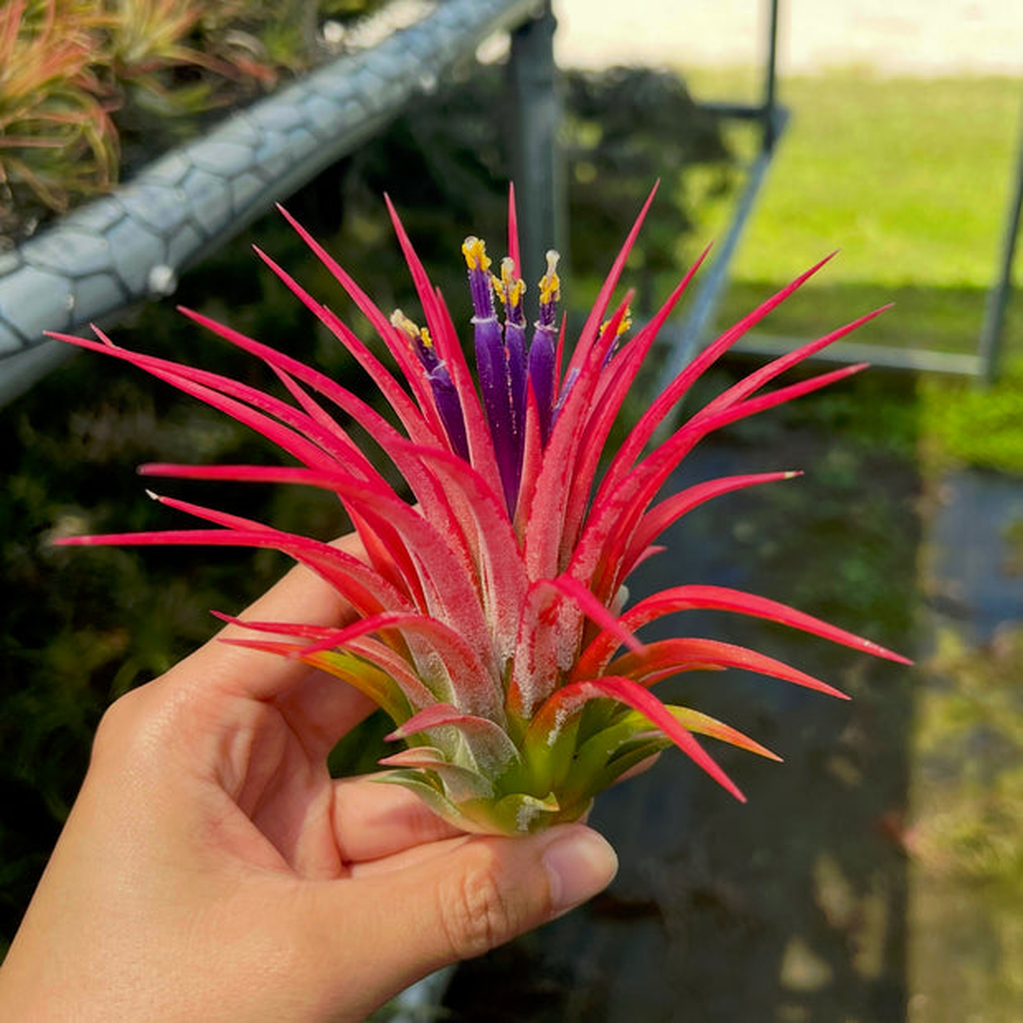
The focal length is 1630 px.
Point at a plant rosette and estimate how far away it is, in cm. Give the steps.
Pixel: (497, 532)
Edge pixels: (259, 254), (735, 796)
Span in pixels = sqrt((735 - 259)^2 + (796 - 254)^2) = 721 px
Actual span ≈ 13.0 cm
Distance = focal length * actual span / span in pixels = 1630 * 13.0 / 721 = 29.4 cm
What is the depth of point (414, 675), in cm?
29.9
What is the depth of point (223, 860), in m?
0.324
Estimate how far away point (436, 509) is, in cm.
29.3
